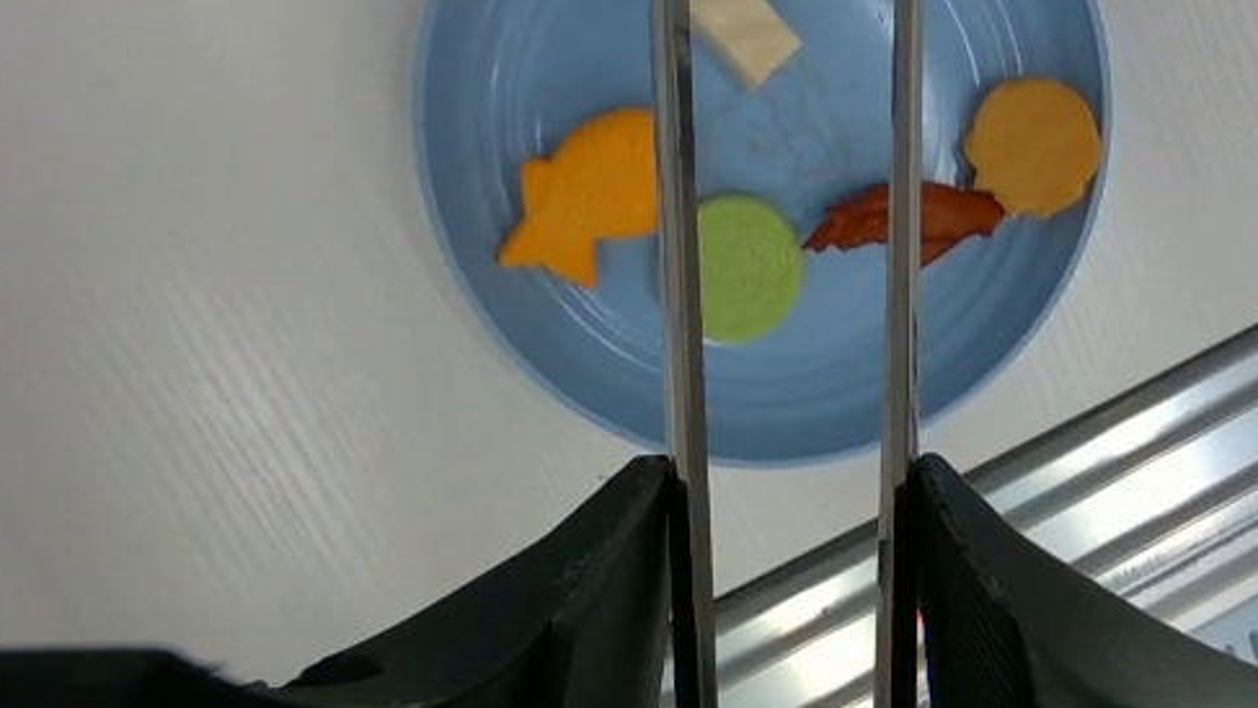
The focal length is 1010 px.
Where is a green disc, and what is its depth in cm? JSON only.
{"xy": [747, 244], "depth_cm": 30.6}
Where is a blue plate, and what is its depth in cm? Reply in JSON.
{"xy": [536, 37], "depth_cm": 28.6}
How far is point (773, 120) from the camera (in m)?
0.306
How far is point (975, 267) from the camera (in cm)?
32.2
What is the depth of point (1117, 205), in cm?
33.5
